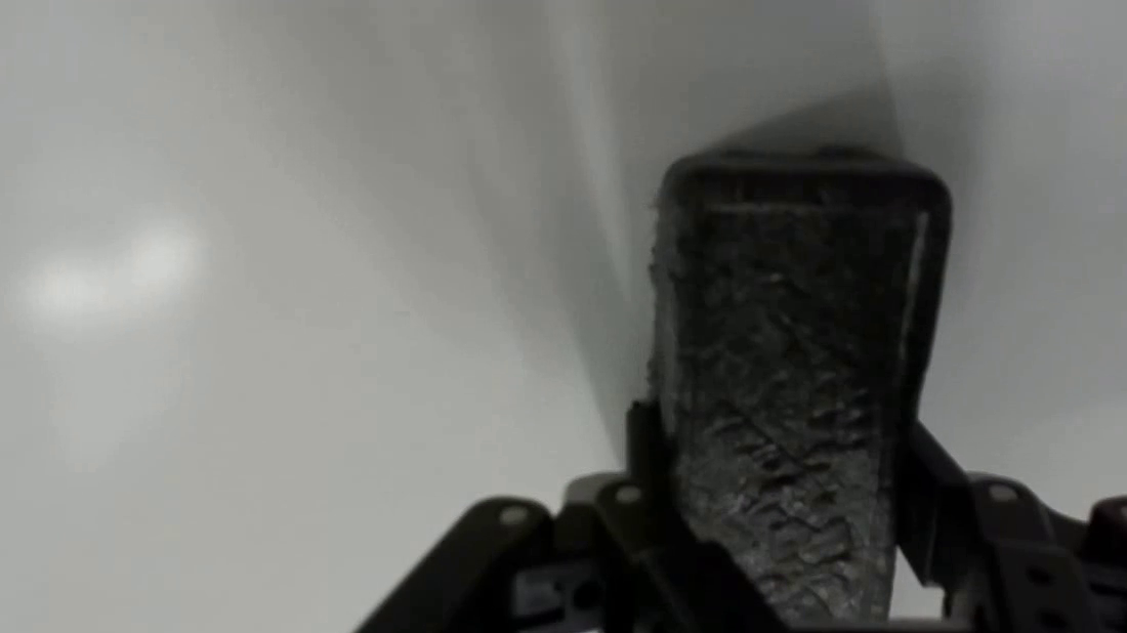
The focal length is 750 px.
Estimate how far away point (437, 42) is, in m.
0.14
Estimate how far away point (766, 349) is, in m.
0.13
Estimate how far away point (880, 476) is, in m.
0.14
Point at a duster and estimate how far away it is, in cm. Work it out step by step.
Location: (798, 329)
Endpoints: (650, 361), (918, 399)
Apparent span = sqrt((918 - 650)**2 + (399 - 361)**2) = 271 px
Real span ~ 5.0 cm
Distance from the camera = focal length * real span / apparent span = 750 * 5.0 / 271 = 13.8 cm
